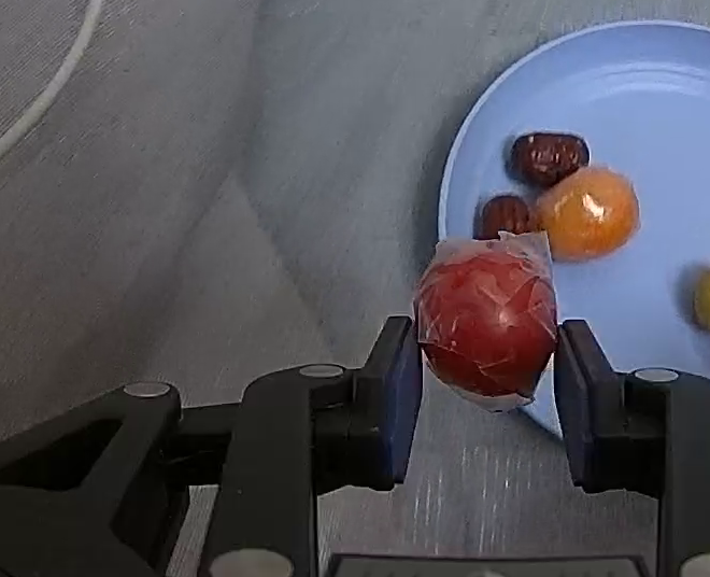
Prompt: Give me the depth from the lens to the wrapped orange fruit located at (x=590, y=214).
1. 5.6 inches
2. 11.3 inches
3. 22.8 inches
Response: 2. 11.3 inches

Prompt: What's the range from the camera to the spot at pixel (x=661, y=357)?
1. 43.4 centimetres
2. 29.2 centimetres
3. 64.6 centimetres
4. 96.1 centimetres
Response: 2. 29.2 centimetres

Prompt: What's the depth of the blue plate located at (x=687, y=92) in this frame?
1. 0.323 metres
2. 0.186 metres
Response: 1. 0.323 metres

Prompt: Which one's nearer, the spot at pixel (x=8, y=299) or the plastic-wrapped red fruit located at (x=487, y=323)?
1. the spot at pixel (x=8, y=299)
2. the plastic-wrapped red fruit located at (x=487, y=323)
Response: 2. the plastic-wrapped red fruit located at (x=487, y=323)

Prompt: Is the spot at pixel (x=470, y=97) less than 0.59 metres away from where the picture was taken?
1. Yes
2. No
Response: 1. Yes

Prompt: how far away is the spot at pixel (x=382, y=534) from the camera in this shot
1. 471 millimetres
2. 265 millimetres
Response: 2. 265 millimetres

